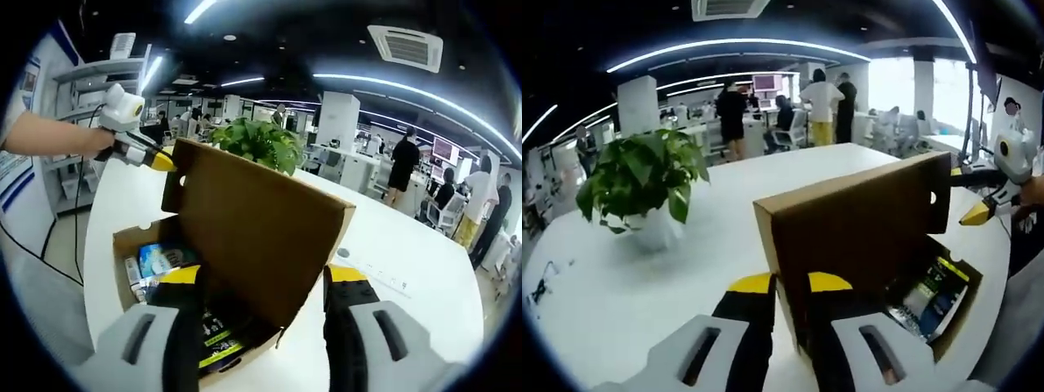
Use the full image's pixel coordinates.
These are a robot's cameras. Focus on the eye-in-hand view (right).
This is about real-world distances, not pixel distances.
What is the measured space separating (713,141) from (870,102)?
4528 millimetres

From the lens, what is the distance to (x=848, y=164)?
85.6cm

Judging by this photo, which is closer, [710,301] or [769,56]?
[710,301]

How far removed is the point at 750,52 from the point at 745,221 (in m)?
5.30

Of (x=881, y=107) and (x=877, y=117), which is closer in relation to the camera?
(x=877, y=117)

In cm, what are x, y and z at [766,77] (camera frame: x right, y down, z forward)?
(-32.8, -211.9, 283.3)

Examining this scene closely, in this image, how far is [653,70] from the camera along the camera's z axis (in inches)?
124.43

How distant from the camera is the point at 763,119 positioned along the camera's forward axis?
3166 millimetres

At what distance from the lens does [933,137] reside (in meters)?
1.74

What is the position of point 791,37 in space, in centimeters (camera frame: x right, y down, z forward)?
(14.8, -367.0, 311.9)

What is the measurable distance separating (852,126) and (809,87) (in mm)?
1213

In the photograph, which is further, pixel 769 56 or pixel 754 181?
pixel 769 56

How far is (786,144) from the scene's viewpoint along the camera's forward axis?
286.2 cm

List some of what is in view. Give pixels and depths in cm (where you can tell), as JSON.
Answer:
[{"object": "potted plant", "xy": [639, 179], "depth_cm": 24.3}, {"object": "white table", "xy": [618, 289]}]

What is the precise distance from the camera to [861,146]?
115.6 cm

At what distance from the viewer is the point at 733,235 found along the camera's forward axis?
0.46m

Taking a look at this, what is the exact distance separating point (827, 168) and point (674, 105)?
6309 mm

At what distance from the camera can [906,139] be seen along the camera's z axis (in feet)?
10.35
